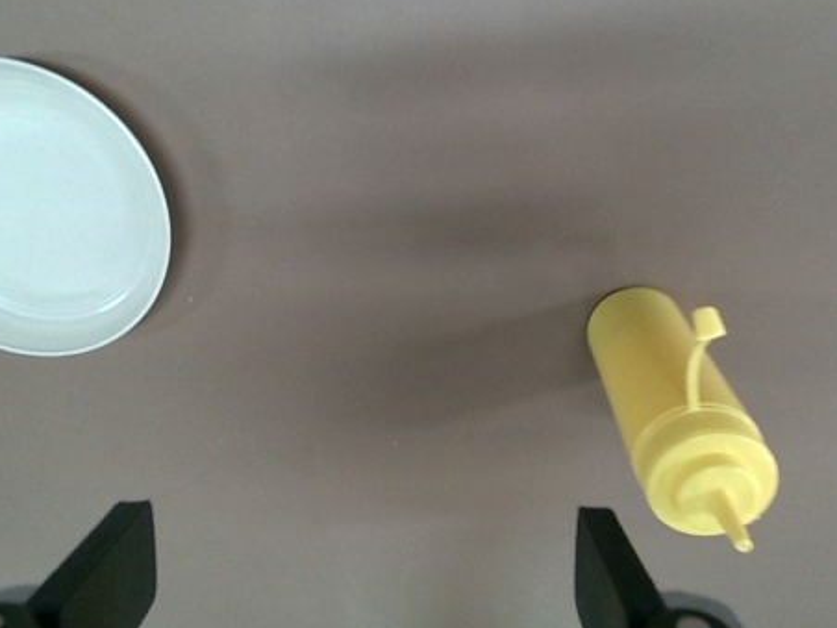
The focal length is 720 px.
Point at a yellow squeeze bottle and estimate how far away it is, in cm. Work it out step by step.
Pixel: (678, 415)
Edges: (624, 443), (737, 400)
Size in pixels = √((737 − 624)² + (443 − 400)²) = 121 px
True size ≈ 6.0 cm
Depth = focal length × true size / size in pixels = 720 × 6.0 / 121 = 35.7 cm
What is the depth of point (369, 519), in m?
0.56
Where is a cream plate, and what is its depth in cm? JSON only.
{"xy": [13, 206], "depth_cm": 46.8}
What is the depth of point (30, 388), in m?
0.53
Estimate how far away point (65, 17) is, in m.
0.43
